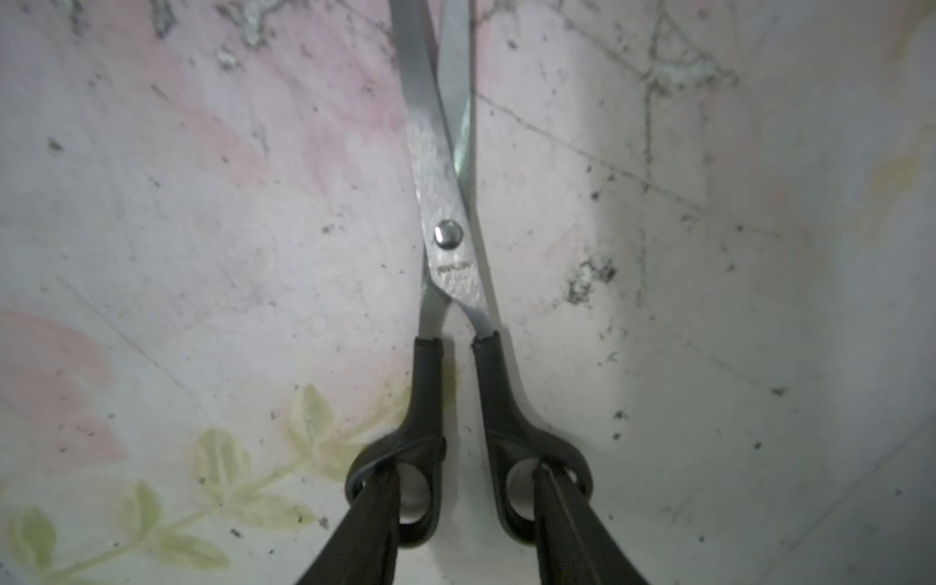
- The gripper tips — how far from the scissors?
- 9.2 cm
